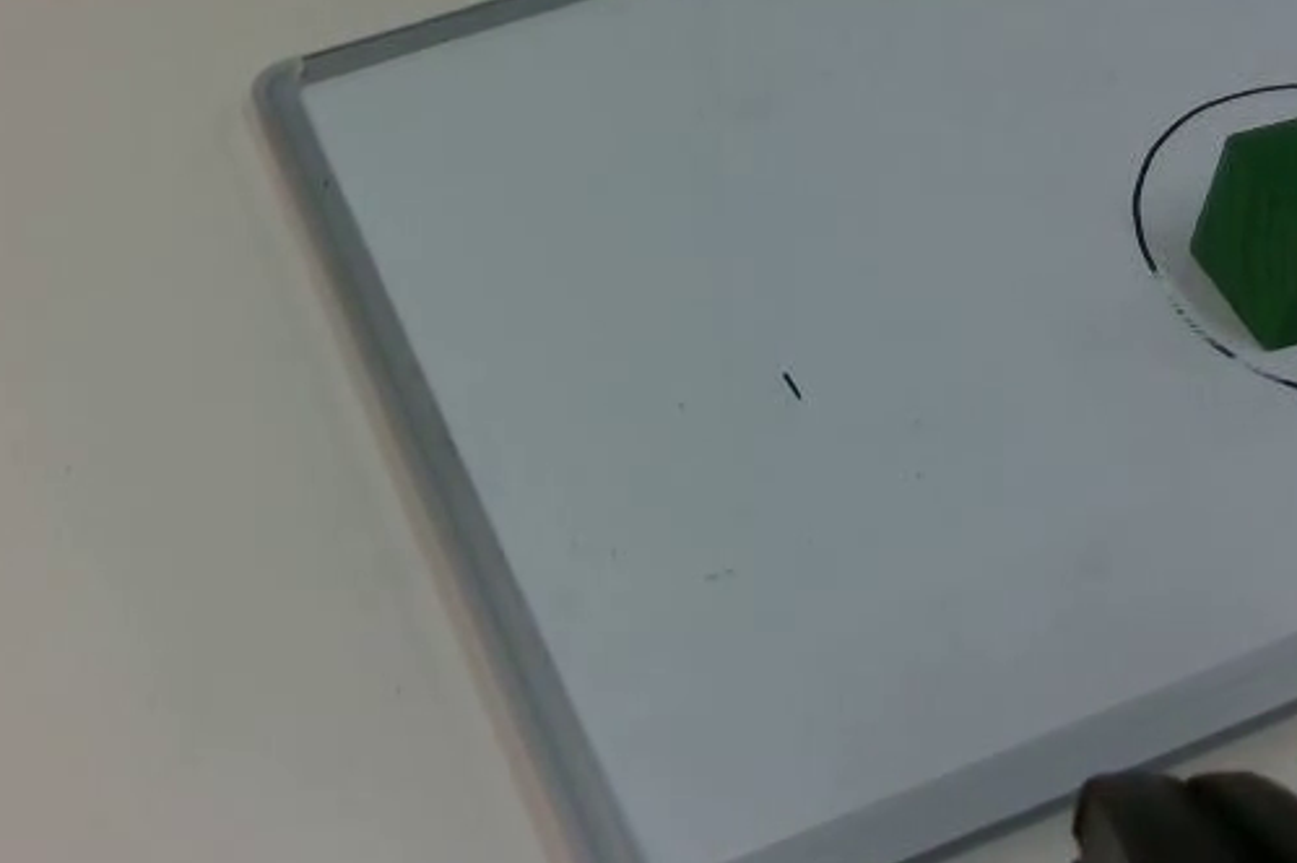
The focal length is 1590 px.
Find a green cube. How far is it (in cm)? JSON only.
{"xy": [1287, 227], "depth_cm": 47.0}
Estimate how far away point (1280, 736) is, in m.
0.415
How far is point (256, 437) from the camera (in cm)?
50.8
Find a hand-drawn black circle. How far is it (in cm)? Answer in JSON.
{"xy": [1287, 87], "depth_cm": 57.3}
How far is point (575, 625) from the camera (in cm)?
45.0
